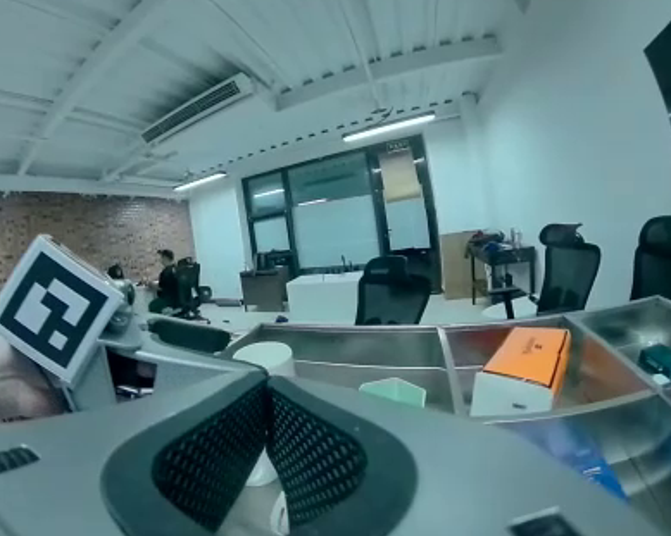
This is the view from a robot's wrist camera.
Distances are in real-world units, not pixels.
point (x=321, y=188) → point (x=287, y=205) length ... 0.66 metres
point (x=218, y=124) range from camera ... 2.78 metres
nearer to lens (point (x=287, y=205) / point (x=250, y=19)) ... point (x=250, y=19)
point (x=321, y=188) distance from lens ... 4.31 metres
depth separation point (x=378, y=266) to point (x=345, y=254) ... 2.87 metres
